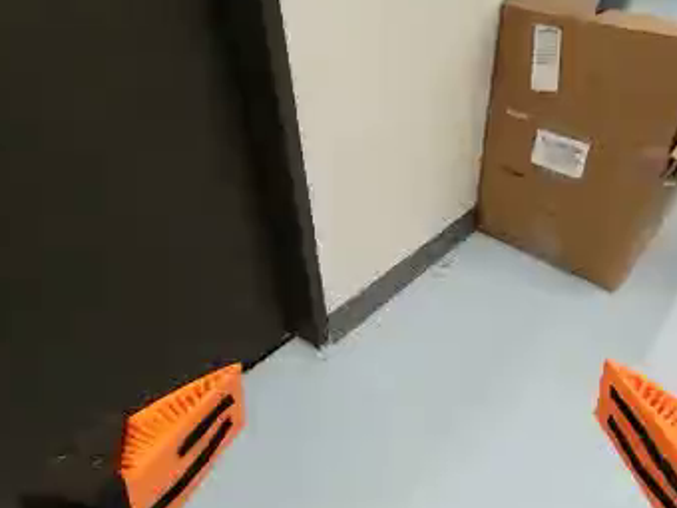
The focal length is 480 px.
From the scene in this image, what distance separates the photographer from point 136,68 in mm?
769

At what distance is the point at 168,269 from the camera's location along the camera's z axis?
0.956m

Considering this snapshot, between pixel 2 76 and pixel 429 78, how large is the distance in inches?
30.29

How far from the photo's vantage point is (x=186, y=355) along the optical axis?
42.13 inches

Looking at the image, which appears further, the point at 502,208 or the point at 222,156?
the point at 502,208

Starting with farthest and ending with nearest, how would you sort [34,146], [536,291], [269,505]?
[536,291] > [269,505] > [34,146]

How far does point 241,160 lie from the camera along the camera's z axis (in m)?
0.953

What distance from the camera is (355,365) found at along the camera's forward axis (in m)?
1.207

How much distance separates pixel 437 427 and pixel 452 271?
53.7 cm

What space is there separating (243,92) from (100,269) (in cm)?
39.4

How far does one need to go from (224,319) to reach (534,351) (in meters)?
0.769

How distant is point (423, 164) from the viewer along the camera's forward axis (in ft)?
3.968

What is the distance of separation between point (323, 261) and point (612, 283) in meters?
0.840

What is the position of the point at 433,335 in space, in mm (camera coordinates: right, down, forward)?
(256, 220, 1255)

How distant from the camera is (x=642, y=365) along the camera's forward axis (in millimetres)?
1089

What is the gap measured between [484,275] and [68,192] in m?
1.065

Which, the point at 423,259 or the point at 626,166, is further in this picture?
the point at 423,259

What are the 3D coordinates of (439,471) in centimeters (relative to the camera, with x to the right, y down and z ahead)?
(21.0, 45.5, 96.1)

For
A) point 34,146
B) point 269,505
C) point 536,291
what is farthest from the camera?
point 536,291

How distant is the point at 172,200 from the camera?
0.899 m

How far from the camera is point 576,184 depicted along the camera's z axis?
1.198 m

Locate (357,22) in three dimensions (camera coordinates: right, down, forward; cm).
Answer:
(3.7, -42.1, 87.7)

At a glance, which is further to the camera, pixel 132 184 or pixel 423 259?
pixel 423 259
